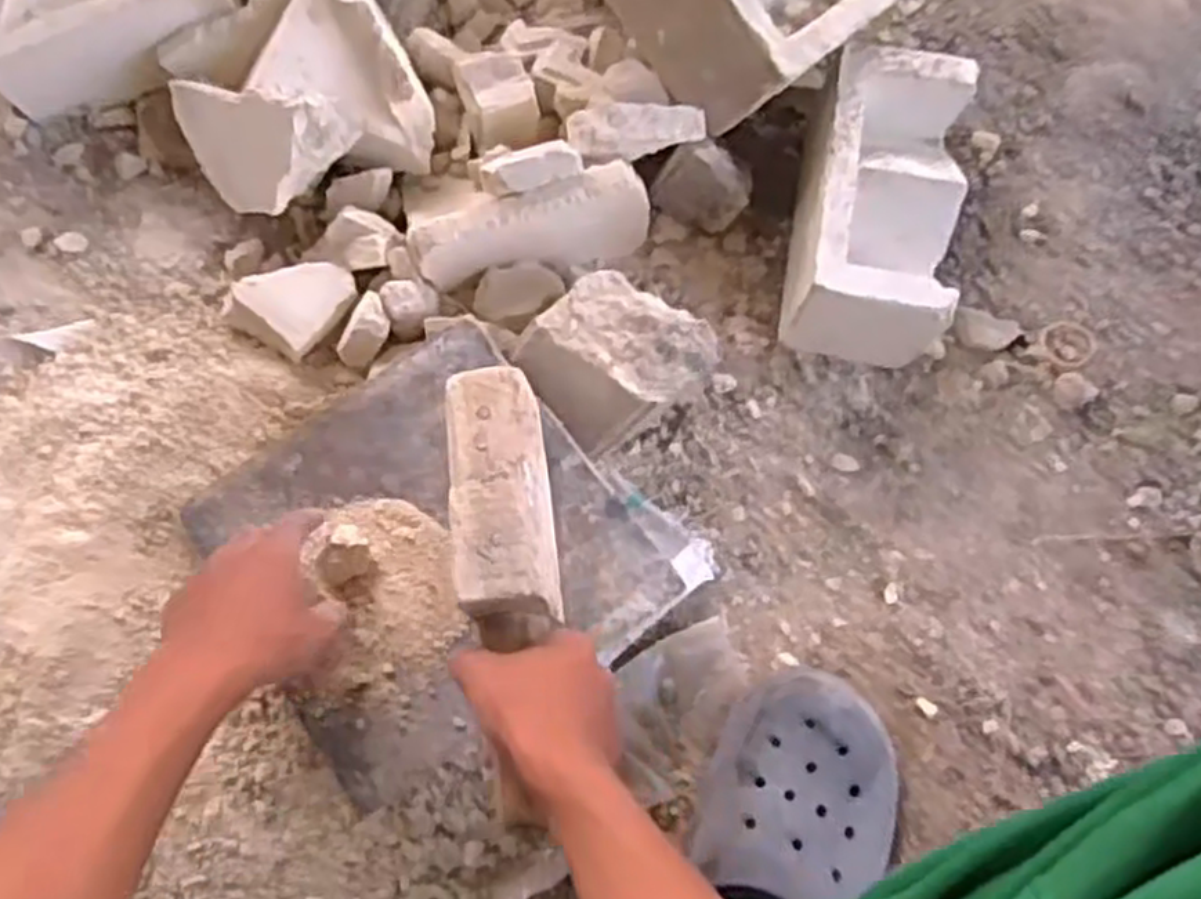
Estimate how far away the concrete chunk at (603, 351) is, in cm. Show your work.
Endpoints: (571, 435), (707, 323)
True span ≈ 12.3 cm
Span in the image = sqrt((707 - 571)^2 + (435 - 323)^2) = 176 px
Focal length ≈ 1030 px
Depth = focal length * true span / span in the image = 1030 * 12.3 / 176 = 72.0 cm
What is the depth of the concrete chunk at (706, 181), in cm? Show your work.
Endpoints: (664, 161), (746, 209)
True span ≈ 7.2 cm
Span in the image = sqrt((746 - 664)^2 + (209 - 161)^2) = 95 px
Depth = focal length * true span / span in the image = 1030 * 7.2 / 95 = 78.1 cm
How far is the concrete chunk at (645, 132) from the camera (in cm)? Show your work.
Endpoints: (565, 130), (708, 135)
True span ≈ 10.4 cm
Span in the image = sqrt((708 - 565)^2 + (135 - 130)^2) = 143 px
Depth = focal length * true span / span in the image = 1030 * 10.4 / 143 = 74.9 cm
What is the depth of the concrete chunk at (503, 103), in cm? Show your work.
Endpoints: (484, 51), (513, 150)
True span ≈ 8.1 cm
Span in the image = sqrt((513 - 484)^2 + (150 - 51)^2) = 103 px
Depth = focal length * true span / span in the image = 1030 * 8.1 / 103 = 81.0 cm
